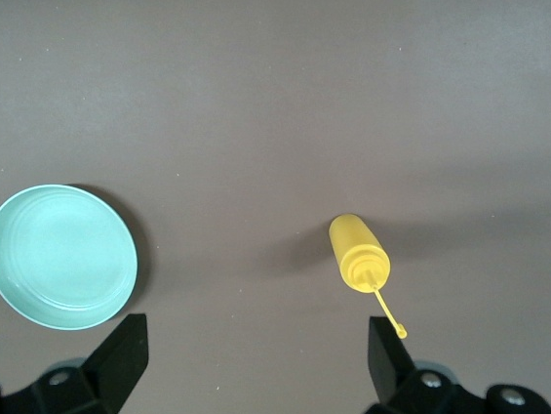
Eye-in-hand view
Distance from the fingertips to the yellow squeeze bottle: 20.2 centimetres.
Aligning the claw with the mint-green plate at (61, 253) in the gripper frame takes 28.8 centimetres left and 6.9 centimetres down.
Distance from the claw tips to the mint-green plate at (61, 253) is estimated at 44.9 centimetres.
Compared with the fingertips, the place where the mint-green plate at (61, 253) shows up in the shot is higher.
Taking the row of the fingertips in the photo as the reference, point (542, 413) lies below it.
